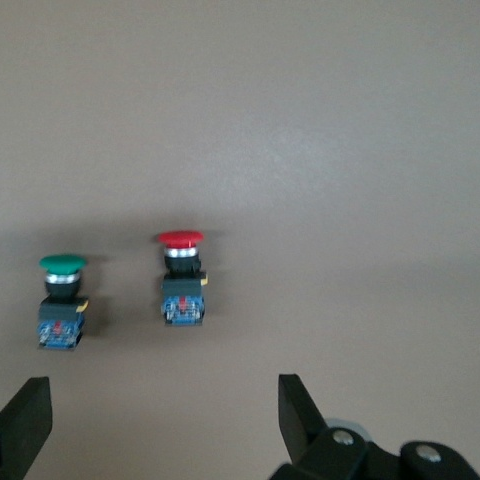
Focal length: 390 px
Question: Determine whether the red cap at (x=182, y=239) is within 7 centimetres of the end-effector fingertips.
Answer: No.

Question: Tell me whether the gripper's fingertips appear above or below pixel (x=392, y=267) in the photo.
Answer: Below.

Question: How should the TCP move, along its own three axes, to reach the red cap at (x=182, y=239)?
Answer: 0.6 centimetres right; 4.2 centimetres up; 16.8 centimetres forward.

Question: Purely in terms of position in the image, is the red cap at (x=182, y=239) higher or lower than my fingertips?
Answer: Higher.

